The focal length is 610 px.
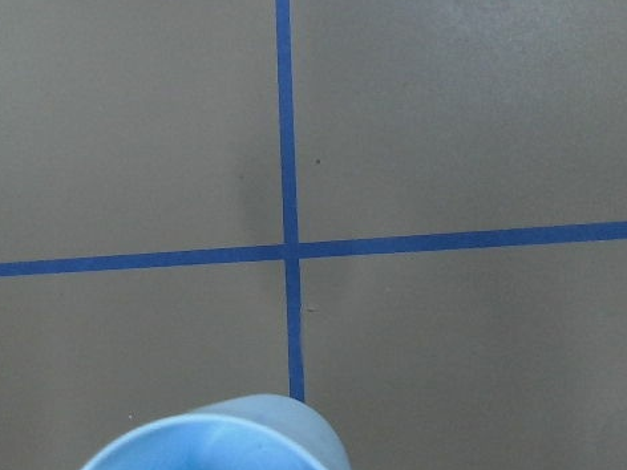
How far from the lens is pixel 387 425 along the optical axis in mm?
376

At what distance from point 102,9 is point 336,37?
18.2 centimetres

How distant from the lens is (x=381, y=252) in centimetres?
38.5

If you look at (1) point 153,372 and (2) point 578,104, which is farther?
(1) point 153,372

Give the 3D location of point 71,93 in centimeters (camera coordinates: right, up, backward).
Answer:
(-18.0, 10.5, -45.2)

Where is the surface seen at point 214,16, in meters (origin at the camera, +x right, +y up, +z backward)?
(-0.070, 0.154, -0.426)

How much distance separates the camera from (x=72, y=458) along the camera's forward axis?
43.1 cm

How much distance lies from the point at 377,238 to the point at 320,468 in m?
0.23

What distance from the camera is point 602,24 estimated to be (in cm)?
36.0

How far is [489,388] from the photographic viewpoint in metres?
0.36

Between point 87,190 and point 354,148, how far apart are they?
0.20 metres

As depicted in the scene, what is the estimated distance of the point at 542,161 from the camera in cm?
36.4

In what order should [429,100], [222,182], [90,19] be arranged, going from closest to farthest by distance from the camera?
[429,100] < [222,182] < [90,19]

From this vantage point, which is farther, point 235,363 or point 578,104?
point 235,363

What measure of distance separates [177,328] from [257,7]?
0.745 ft

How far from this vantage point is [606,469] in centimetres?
34.4

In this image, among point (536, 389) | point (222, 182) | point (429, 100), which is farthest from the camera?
point (222, 182)

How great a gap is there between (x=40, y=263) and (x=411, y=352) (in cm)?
27.4

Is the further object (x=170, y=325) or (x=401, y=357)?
(x=170, y=325)

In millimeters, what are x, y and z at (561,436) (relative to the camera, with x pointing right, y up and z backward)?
(140, -114, -351)

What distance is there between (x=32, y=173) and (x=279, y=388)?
0.804 feet

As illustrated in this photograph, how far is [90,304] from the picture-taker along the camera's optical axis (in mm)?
435

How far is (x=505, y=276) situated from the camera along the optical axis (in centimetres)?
36.5
